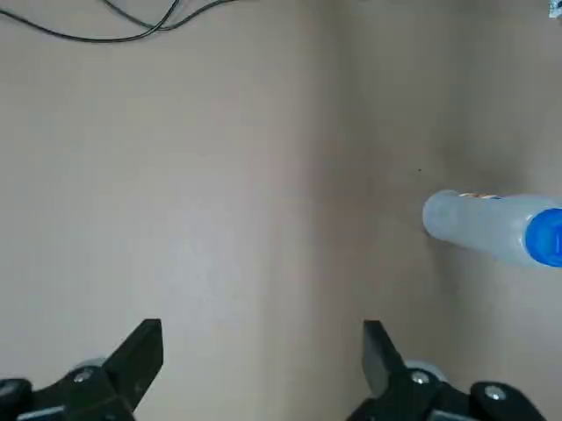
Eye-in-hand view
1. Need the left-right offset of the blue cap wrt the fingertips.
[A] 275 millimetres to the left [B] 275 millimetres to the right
B
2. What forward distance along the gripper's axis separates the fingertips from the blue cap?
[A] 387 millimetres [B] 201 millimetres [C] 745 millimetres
B
